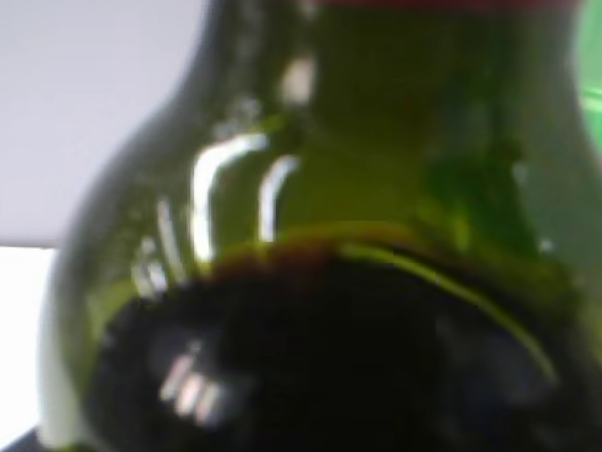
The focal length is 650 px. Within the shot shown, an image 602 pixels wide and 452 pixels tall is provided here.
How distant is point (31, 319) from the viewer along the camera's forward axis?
327mm

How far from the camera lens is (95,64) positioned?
1.214 ft

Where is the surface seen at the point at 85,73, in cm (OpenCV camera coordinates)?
(-12.2, -8.7, 37.1)

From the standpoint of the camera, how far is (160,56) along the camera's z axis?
14.65 inches

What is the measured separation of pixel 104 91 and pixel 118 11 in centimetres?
4.6

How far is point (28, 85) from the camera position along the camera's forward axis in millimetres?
370

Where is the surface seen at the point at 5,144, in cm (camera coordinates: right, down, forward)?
(-17.0, -4.7, 38.0)

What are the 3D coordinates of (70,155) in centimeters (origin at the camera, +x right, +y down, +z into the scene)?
(-13.6, -4.2, 38.6)

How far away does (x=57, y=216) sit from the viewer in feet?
1.31

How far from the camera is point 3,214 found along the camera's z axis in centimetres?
39.6

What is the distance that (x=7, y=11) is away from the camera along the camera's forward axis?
35.3 centimetres

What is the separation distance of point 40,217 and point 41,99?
0.07 m

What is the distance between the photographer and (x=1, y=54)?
36.2 cm

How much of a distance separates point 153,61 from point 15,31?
74mm

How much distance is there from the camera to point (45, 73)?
369 mm
